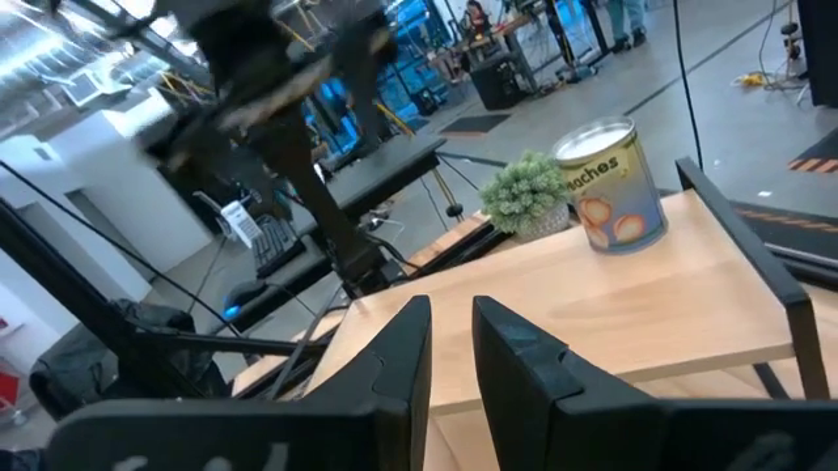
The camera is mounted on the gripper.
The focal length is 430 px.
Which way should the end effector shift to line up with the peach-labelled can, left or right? right
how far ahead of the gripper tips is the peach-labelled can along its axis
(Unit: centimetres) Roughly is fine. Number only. 24
